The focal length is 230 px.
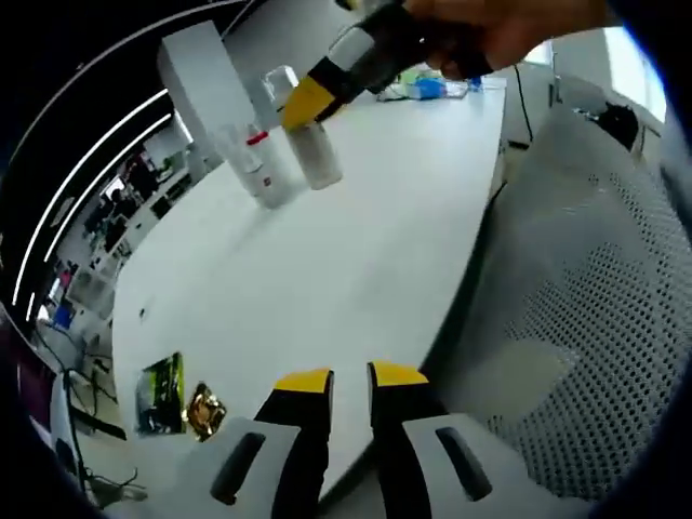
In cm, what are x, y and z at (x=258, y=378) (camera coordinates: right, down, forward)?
(-8.9, 11.6, 19.0)

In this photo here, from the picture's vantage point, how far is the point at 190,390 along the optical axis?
19.5cm

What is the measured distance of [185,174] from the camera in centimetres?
183.7

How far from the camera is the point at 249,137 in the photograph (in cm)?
34.1

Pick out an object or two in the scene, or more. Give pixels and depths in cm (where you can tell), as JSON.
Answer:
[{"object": "mesh chair", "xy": [606, 324]}, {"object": "bottle", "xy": [314, 146], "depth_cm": 16.7}]

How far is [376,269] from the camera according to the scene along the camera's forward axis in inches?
9.26

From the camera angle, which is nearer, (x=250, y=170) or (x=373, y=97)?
(x=250, y=170)

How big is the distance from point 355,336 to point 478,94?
39.79 inches

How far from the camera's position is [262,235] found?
1.152 feet

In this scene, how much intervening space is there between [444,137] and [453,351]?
428 millimetres

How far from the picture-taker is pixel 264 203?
398mm

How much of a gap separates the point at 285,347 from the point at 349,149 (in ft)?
1.448

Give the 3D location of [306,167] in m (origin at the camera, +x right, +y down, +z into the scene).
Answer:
(-0.036, -0.077, 0.178)

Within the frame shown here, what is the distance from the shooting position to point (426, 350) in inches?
6.53

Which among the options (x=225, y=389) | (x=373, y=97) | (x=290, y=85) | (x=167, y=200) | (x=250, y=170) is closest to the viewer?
(x=290, y=85)

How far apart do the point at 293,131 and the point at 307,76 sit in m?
0.050

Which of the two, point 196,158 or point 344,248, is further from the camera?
point 196,158

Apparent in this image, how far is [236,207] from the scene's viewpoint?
0.478 metres
